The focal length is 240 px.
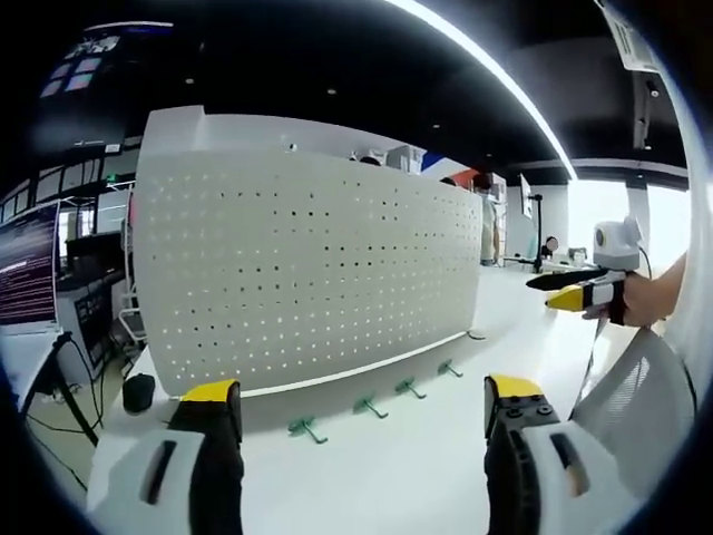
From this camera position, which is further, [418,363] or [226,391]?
[418,363]

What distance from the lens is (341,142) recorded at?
111.00 inches

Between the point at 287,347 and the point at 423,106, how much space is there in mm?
3245

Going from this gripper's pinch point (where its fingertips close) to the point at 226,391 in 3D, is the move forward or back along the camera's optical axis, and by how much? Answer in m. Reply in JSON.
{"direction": "back", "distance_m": 0.039}

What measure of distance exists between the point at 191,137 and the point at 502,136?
4.47 meters

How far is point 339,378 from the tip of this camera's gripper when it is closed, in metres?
0.31

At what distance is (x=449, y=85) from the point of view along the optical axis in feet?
6.48

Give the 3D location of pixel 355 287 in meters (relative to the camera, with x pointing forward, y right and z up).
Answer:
(0.387, -0.007, -0.025)

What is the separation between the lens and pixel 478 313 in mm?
735

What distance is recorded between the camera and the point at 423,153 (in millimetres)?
3688

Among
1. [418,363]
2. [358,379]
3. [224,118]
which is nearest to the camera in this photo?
[358,379]

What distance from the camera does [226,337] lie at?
0.958 feet

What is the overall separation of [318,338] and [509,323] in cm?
60.5

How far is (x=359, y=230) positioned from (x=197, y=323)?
11.26 inches

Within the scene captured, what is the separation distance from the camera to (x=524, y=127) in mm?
2524

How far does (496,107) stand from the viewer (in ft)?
7.31

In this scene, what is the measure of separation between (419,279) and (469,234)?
0.20 meters

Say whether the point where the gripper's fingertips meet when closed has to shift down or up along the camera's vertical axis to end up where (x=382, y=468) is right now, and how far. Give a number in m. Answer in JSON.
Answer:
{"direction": "down", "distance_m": 0.174}

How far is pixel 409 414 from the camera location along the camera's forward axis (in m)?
0.30

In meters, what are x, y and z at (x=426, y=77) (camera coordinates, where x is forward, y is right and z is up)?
(1.891, 0.736, 2.176)

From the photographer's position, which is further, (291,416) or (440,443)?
(291,416)

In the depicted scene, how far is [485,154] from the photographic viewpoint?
3.62 metres

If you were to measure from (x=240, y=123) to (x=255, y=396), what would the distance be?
2996 mm

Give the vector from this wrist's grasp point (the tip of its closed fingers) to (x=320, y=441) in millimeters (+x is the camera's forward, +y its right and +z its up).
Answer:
(116, -49, -166)

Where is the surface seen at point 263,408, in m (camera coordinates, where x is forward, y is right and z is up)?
(0.292, -0.146, -0.206)

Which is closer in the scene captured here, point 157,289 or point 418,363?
point 157,289

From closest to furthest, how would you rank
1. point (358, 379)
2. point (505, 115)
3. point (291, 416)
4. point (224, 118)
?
point (291, 416) → point (358, 379) → point (224, 118) → point (505, 115)
